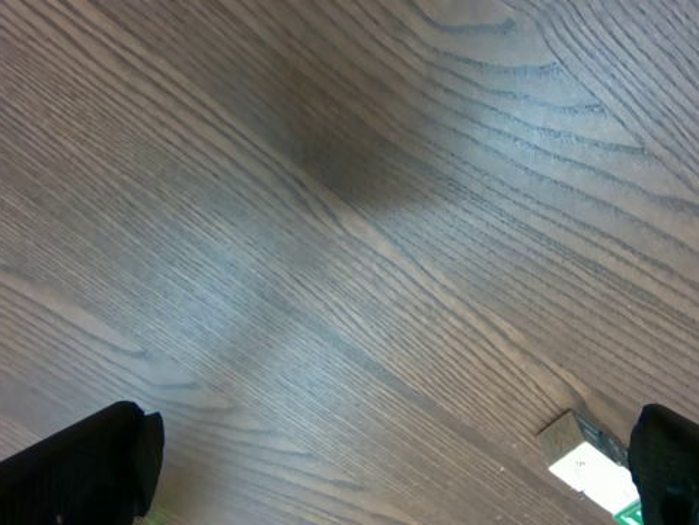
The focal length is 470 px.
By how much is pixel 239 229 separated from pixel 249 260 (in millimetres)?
19

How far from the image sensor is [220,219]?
272 mm

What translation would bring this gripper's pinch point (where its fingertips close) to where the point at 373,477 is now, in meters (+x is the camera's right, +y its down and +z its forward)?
(0.013, 0.121, 0.244)

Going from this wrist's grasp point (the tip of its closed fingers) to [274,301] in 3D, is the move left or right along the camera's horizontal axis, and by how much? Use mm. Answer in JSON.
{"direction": "left", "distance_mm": 50}

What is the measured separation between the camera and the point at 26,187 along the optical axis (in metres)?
0.28

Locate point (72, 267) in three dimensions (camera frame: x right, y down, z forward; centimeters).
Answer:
(-16.7, 0.3, 29.5)

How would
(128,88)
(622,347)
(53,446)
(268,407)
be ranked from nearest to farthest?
(53,446), (128,88), (622,347), (268,407)

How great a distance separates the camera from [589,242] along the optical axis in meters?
0.26

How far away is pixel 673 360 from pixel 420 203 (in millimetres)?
188

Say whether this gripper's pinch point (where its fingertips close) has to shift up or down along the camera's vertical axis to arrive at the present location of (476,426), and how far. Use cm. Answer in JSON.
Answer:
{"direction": "down", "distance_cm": 7.6}

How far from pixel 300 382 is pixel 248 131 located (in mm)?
160

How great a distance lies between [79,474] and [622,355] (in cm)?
29.4

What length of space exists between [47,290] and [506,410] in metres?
0.30

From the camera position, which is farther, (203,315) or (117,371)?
(117,371)

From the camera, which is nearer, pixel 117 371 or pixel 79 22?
pixel 79 22

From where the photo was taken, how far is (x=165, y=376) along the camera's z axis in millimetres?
320

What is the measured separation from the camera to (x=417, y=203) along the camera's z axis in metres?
0.26

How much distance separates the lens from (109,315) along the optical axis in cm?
30.6

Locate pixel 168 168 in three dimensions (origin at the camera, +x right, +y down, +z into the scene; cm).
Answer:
(-9.8, -5.1, 26.4)

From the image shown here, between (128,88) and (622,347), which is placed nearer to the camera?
(128,88)

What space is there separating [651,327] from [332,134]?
0.715 feet

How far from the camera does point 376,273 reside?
275 millimetres

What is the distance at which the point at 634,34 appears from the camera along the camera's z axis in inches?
8.45

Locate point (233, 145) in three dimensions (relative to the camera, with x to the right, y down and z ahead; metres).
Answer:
(-0.061, -0.062, 0.255)

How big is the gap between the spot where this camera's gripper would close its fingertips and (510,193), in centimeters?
18.9

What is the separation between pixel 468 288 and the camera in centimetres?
27.3

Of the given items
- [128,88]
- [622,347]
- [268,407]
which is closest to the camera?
[128,88]
